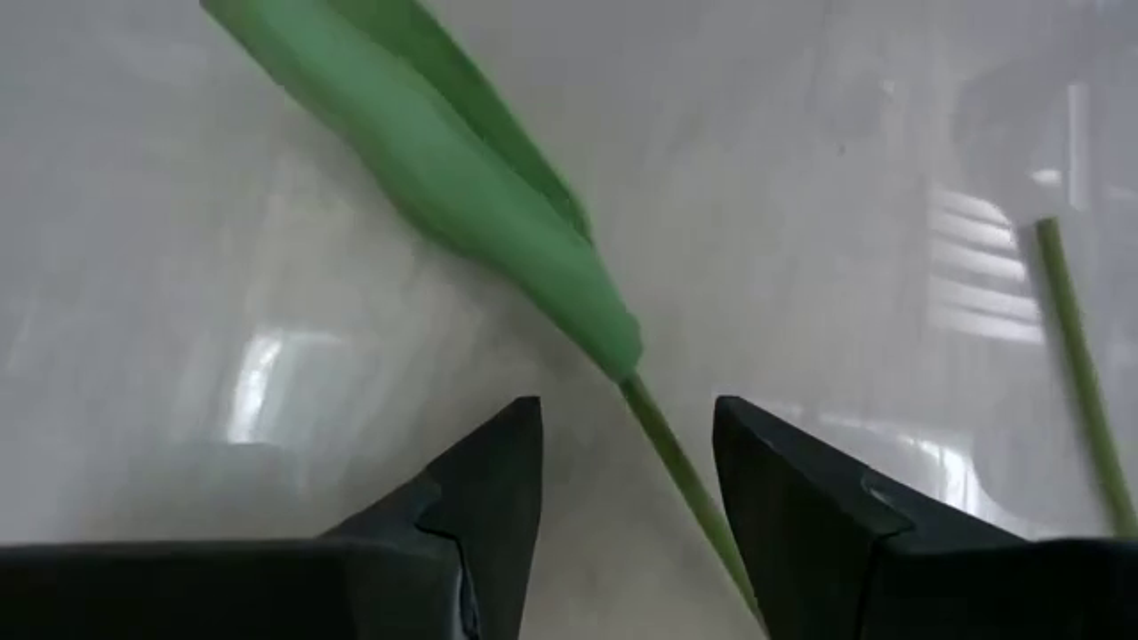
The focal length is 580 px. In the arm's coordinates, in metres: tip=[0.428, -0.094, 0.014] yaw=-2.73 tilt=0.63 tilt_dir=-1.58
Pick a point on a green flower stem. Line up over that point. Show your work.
Green flower stem: at (1089, 393)
Where the gripper would land: (604, 428)
Gap right in the image ~ 0.141 m
Gap up in the image ~ 0.010 m
Image right, in the arm's axes = (cos(yaw), sin(yaw)) = (cos(-2.73), sin(-2.73)) = (-0.916, -0.400)
Image up, in the arm's axes = (-sin(yaw), cos(yaw)) = (0.400, -0.916)
Move = gap right * image right + gap up * image up = 0.141 * (-0.916, -0.400) + 0.010 * (0.400, -0.916) = (-0.125, -0.066) m
Target = tip + move = (0.428, -0.094) + (-0.125, -0.066) = (0.303, -0.160) m
Length of the move = sqrt((-0.125)**2 + (-0.066)**2) = 0.141 m
Lined up to begin with (within 0.02 m)? 0.141 >= 0.02, so no
